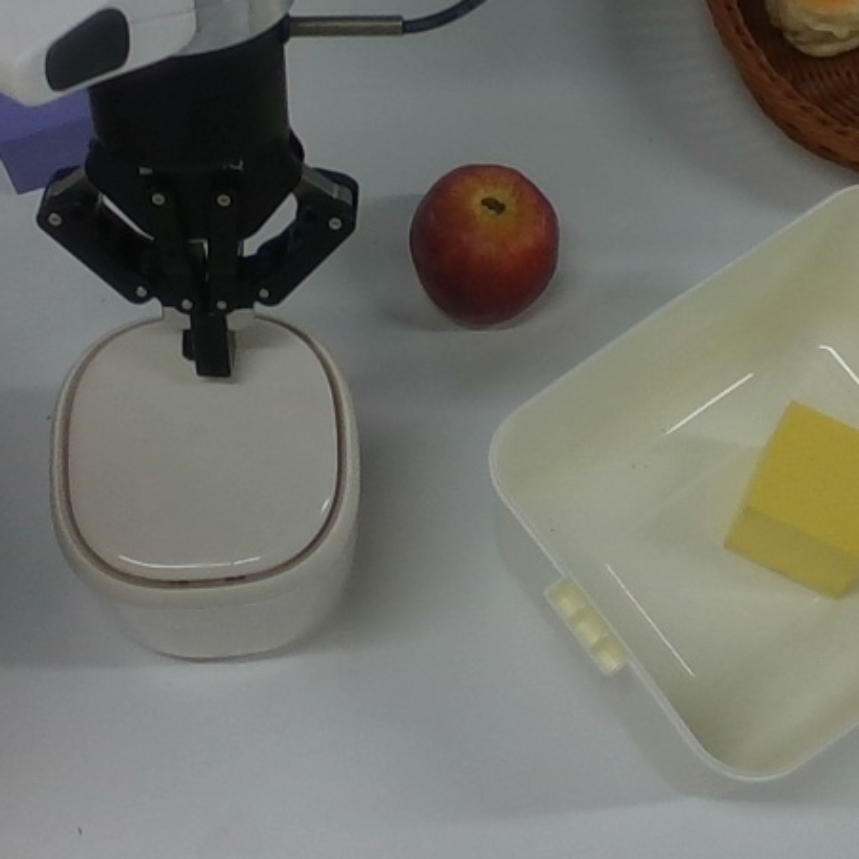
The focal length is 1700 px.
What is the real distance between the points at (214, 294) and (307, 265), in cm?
4.2
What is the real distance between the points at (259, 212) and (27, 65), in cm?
14.4
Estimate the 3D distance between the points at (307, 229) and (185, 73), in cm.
9.9
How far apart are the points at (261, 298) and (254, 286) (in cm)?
0.6
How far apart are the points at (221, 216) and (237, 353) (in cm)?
8.5
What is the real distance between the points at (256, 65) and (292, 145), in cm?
6.2
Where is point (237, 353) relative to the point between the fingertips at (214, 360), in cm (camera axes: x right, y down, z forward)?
1.1, -0.4, -1.2
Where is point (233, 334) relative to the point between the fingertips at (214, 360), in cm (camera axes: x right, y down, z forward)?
1.0, -1.2, -2.0
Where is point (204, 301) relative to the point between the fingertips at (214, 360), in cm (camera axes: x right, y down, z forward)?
-0.1, -2.6, -2.6
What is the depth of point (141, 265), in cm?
69.4
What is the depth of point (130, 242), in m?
0.699
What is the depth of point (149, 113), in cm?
60.4
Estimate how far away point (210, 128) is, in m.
0.608
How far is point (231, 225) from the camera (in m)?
0.658
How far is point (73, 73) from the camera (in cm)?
55.4
